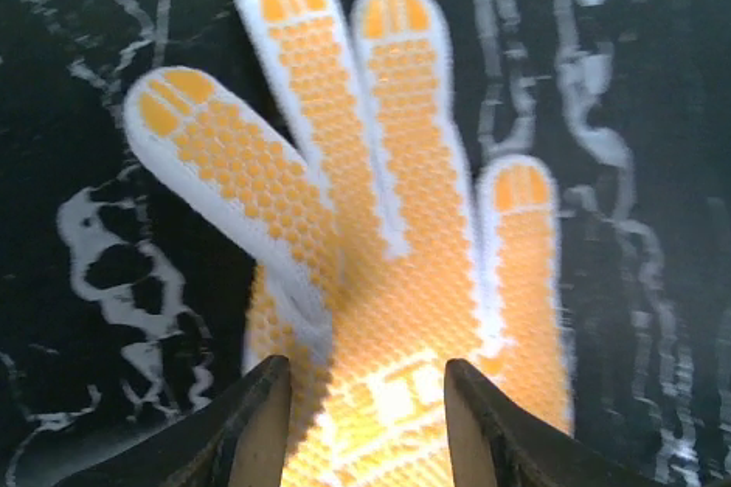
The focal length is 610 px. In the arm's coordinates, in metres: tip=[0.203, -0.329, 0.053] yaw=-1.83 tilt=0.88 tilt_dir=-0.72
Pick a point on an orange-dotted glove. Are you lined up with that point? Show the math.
Orange-dotted glove: at (393, 273)
Spot straight below the gripper: (321, 351)
Offset right in the image ≈ 0.023 m
Offset up in the image ≈ 0.022 m
Image right, in the arm's axes = (cos(yaw), sin(yaw)) = (cos(-1.83), sin(-1.83)) = (-0.256, -0.967)
Image up, in the arm's axes = (-sin(yaw), cos(yaw)) = (0.967, -0.256)
Move = offset right × image right + offset up × image up = 0.023 × (-0.256, -0.967) + 0.022 × (0.967, -0.256) = (0.015, -0.028) m
Goal = tip + move = (0.203, -0.329) + (0.015, -0.028) = (0.218, -0.357) m
Distance to move = √(0.015² + (-0.028)²) = 0.032 m
Lined up (within 0.02 m)? 0.032 ≥ 0.02, so no
